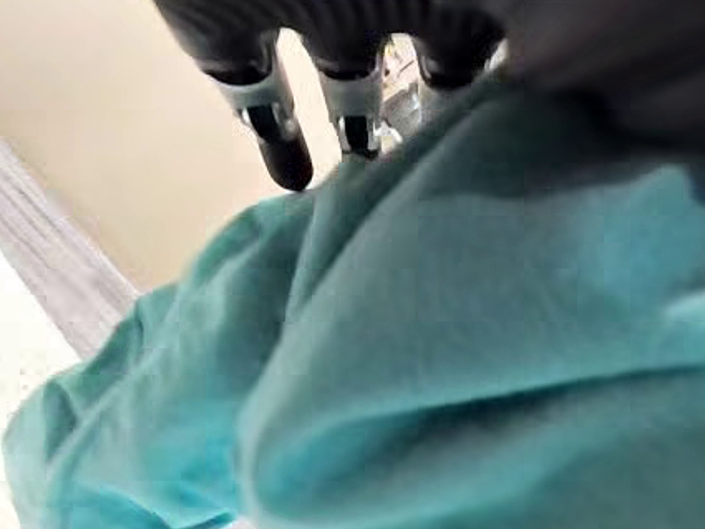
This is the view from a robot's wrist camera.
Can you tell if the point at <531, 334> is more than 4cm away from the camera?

Yes.

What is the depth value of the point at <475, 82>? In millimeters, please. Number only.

72

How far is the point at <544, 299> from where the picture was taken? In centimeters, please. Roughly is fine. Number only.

6

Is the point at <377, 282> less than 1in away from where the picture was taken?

No.

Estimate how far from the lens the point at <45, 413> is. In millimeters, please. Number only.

153

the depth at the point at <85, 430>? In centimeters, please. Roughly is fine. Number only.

13

